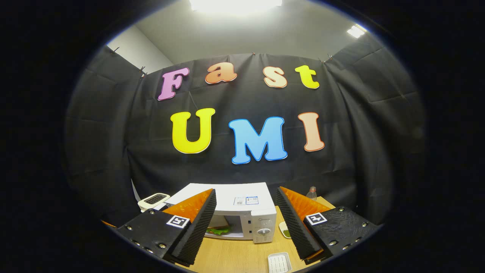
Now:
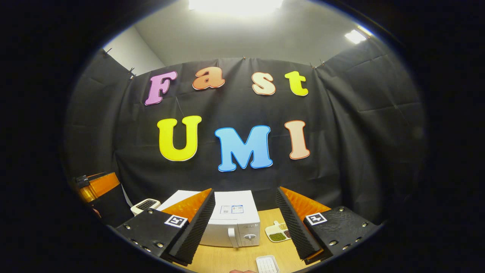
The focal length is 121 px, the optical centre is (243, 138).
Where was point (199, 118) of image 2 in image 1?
[213, 110]
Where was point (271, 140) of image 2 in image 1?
[285, 132]
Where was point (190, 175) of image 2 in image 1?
[203, 168]
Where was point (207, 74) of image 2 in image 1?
[218, 69]
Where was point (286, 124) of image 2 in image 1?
[300, 116]
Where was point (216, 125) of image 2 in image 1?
[230, 117]
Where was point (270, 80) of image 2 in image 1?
[281, 74]
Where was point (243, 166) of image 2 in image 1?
[257, 158]
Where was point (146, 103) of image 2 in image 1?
[159, 98]
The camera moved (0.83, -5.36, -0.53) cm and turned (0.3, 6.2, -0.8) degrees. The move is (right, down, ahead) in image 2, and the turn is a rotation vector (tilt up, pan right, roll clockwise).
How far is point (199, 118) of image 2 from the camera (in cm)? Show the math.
In image 1: (213, 110)
Lens distortion: too large to triangulate
Estimated depth ≈ 69.0 cm
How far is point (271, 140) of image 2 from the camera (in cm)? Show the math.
In image 1: (285, 132)
Lens distortion: small
Without the rotation = (285, 132) rotated by (-0.3, -6.2, 0.8) degrees = (271, 133)
Parallax in y = 133 − 140 = -7 px, too small to triangulate
Estimated depth ≈ 75.5 cm
